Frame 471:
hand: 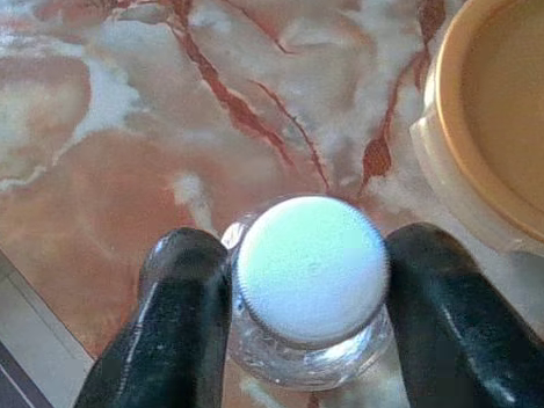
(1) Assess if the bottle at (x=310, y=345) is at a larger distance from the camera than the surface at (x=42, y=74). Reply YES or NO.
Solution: NO
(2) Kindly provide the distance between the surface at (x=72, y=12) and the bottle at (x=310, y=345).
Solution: 24.7 cm
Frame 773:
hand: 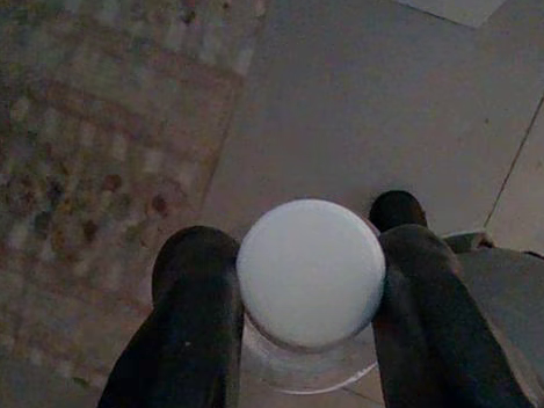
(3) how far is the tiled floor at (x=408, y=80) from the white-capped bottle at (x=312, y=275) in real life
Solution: 55.7 cm
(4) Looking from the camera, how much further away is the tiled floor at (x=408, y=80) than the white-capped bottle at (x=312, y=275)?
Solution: 50.6 cm
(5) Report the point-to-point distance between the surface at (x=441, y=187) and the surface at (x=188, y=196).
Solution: 32.9 cm
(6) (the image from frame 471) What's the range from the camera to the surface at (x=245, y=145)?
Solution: 23.2 cm
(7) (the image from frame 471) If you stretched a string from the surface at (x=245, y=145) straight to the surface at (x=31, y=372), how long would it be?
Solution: 90.4 cm
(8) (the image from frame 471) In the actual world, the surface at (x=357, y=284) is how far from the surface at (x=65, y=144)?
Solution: 19.6 cm
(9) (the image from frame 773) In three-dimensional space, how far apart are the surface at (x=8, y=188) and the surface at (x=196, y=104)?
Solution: 29.8 cm
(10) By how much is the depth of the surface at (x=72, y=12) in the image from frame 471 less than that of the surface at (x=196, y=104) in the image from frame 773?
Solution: 36.7 cm
